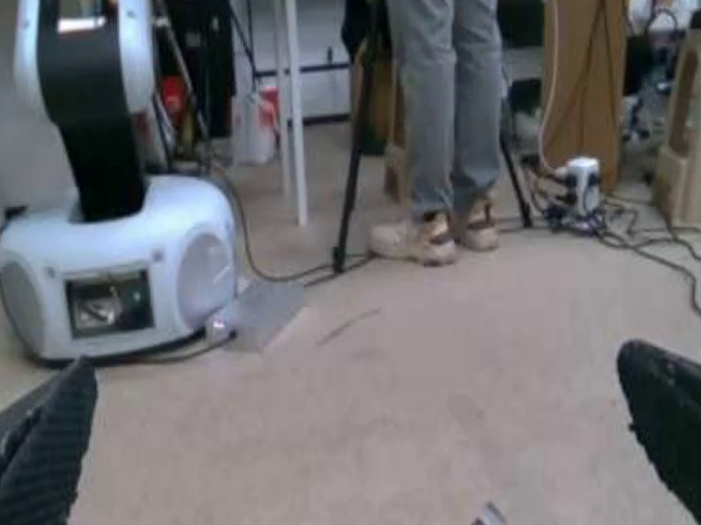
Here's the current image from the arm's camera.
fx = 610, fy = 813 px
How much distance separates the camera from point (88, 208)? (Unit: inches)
48.7 in
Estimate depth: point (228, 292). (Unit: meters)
1.293 m
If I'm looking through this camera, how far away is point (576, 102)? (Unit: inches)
80.3 in
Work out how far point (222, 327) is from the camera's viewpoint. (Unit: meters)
1.224 m
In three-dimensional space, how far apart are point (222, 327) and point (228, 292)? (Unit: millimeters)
85 mm
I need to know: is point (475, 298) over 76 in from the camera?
no
